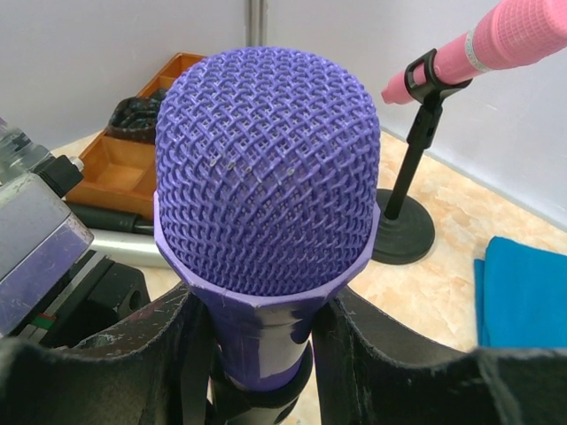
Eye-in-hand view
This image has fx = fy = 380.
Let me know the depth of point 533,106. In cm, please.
about 48.6 cm

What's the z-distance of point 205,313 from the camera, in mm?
about 102 mm

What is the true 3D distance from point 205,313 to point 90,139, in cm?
about 54.1 cm

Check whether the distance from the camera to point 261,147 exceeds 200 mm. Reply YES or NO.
NO

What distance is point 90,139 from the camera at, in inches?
about 21.9 in

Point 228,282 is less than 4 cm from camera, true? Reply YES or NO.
NO

